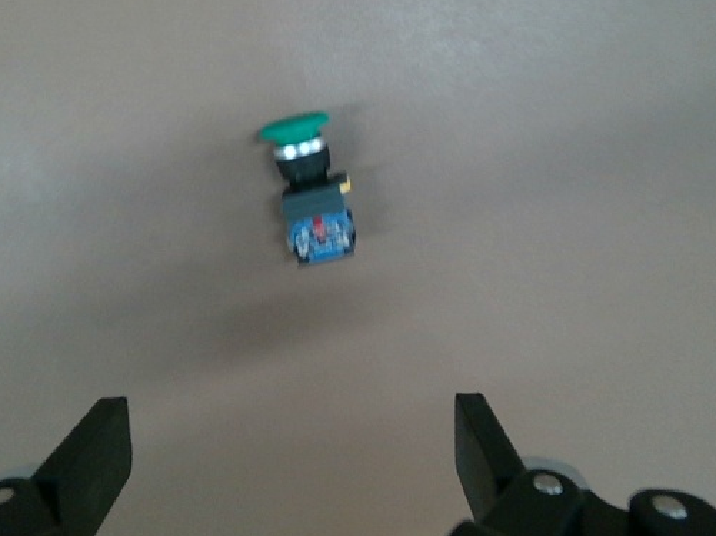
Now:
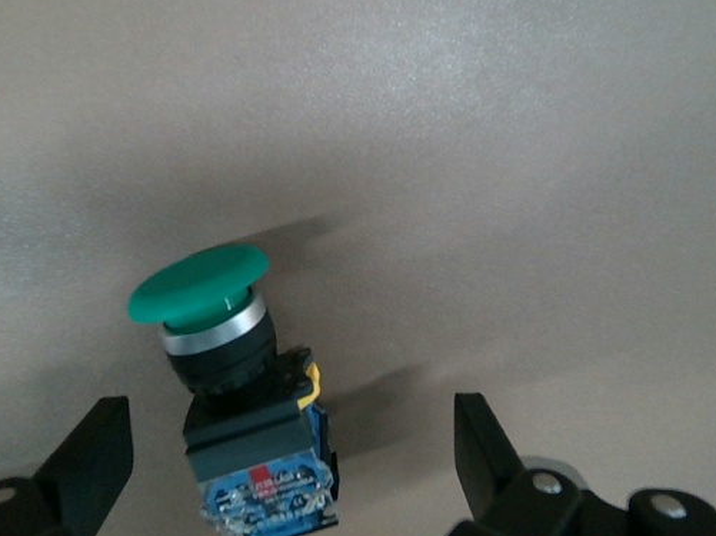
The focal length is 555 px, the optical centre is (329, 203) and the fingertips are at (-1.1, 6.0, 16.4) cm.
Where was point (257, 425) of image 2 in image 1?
[318, 196]
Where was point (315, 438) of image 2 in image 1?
[345, 208]
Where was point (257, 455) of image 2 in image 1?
[317, 210]
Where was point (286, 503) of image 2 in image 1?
[329, 241]
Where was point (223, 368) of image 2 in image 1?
[302, 167]
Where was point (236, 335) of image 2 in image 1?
[310, 151]
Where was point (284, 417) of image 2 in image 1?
[331, 193]
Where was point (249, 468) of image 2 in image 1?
[312, 216]
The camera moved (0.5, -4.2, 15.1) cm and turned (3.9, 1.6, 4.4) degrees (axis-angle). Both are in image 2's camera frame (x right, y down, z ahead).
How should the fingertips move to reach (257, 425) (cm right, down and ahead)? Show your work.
In image 1: (318, 196)
Lens distortion: small
Corrected for the turn = (318, 196) rotated by (-3.9, -1.6, -4.4) degrees = (303, 235)
Shift in y = 235 − 425 = -190 px
Pixels from centre = 235 − 203 = 32 px
Depth = (focal length × move down − pixels from centre × move ahead) ÷ shift = (555 × (-4.2) − 32 × 15.1) ÷ (-190) = (-2331 − 483.2) ÷ (-190) = -2814.2 ÷ (-190) = 14.8 cm
Right of the camera = (x − centre x) × depth ÷ focal length = (257 − 329) × 14.8 ÷ 555 = -1.9 cm
Down from the camera = (y − centre y) × depth ÷ focal length = (425 − 203) × 14.8 ÷ 555 = 5.9 cm
From the fingertips = (right, down, depth) − fingertips = (-1.9, 5.9, 14.8) − (-1.1, 6.0, 16.4) = (-0.8, -0.1, -1.6) cm
Between the fingers? yes
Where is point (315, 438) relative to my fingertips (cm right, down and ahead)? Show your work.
In image 1: (345, 208)
Lens distortion: small
Corrected for the turn = (345, 208) rotated by (-3.9, -1.6, -4.4) degrees = (331, 245)
Shift in y = 245 − 438 = -193 px
Pixels from centre = 245 − 203 = 42 px
Depth = (focal length × move down − pixels from centre × move ahead) ÷ shift = (555 × (-4.2) − 42 × 15.1) ÷ (-193) = (-2331 − 634.2) ÷ (-193) = -2965.2 ÷ (-193) = 15.4 cm
Right of the camera = (x − centre x) × depth ÷ focal length = (315 − 329) × 15.4 ÷ 555 = -0.4 cm
Down from the camera = (y − centre y) × depth ÷ focal length = (438 − 203) × 15.4 ÷ 555 = 6.5 cm
From the fingertips = (right, down, depth) − fingertips = (-0.4, 6.5, 15.4) − (-1.1, 6.0, 16.4) = (0.7, 0.5, -1.0) cm
Between the fingers? yes
